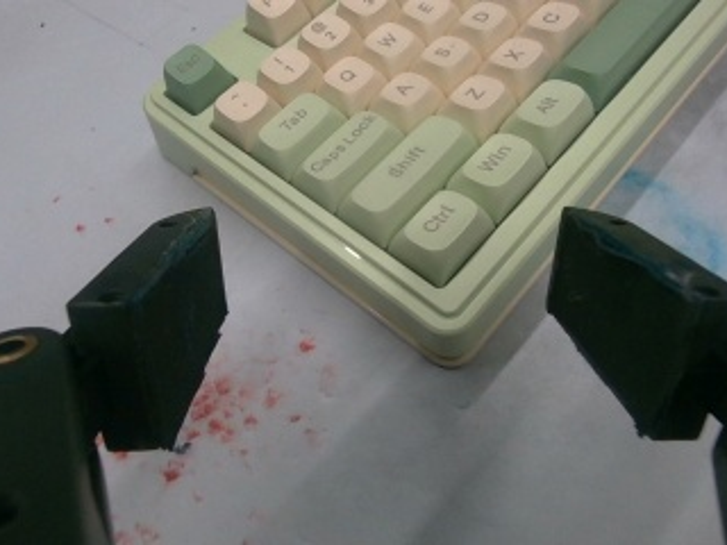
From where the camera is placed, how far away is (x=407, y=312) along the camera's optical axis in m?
0.122

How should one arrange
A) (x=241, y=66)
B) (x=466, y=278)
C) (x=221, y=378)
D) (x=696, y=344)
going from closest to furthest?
(x=696, y=344) → (x=466, y=278) → (x=221, y=378) → (x=241, y=66)

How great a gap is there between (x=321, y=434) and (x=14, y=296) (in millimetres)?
130

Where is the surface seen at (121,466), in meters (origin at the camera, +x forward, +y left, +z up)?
(0.138, 0.068, -0.055)

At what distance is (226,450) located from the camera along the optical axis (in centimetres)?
13.4

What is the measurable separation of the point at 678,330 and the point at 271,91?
0.428ft

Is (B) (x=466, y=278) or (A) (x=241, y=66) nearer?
(B) (x=466, y=278)

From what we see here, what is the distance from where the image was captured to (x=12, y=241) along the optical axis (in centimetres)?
19.4

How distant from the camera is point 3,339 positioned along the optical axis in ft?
0.238

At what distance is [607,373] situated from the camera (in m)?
0.091

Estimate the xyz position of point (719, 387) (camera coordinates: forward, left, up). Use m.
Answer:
(0.074, -0.054, -0.017)

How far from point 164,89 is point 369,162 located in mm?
86

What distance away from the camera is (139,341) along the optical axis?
0.073m

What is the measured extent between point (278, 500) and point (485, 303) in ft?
0.237

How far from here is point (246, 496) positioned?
0.127m

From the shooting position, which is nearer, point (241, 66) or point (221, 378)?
point (221, 378)

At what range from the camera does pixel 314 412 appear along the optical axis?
0.443 feet

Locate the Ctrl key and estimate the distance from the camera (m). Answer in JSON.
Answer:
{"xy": [439, 223], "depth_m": 0.122}
